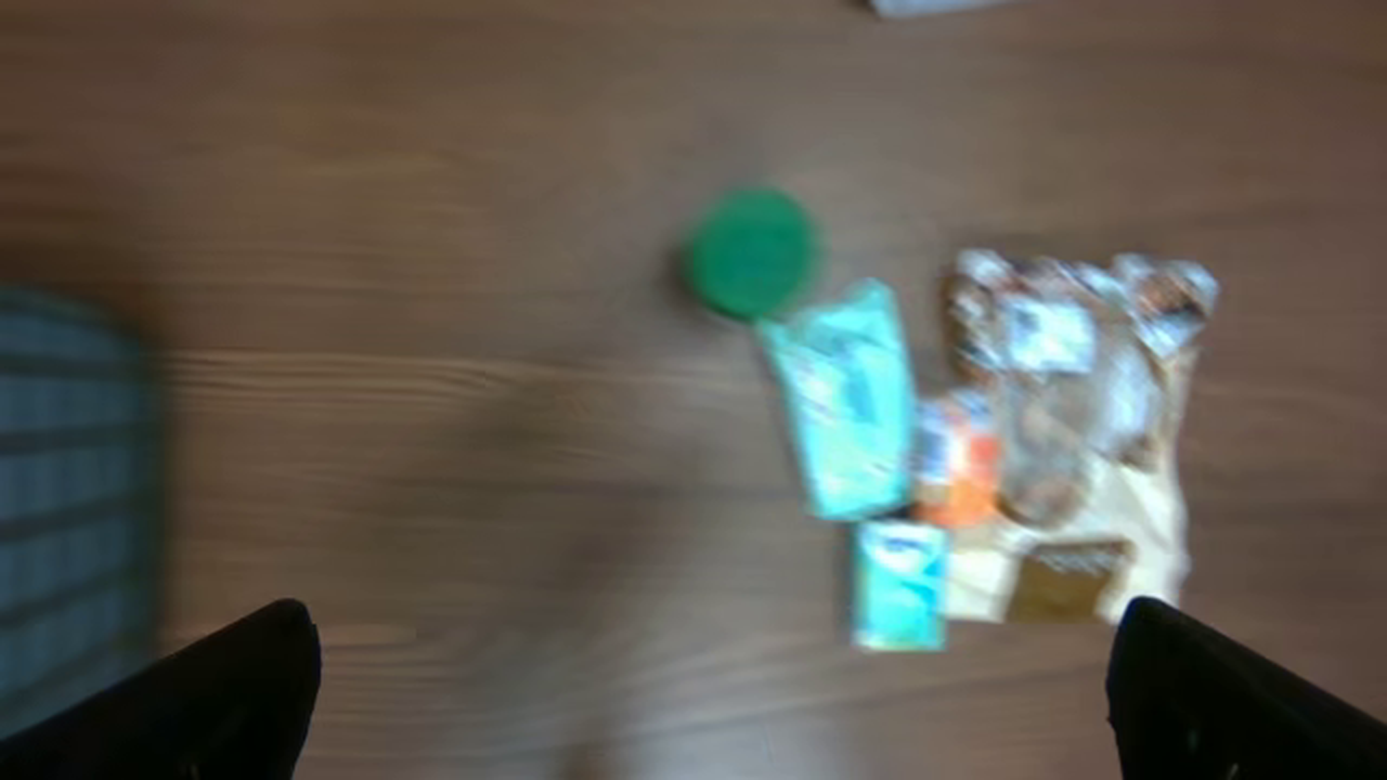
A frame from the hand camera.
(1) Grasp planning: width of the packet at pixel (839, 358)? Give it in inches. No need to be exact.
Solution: 3
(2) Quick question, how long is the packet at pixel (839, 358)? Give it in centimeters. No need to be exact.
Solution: 13
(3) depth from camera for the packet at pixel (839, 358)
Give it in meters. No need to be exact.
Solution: 0.41
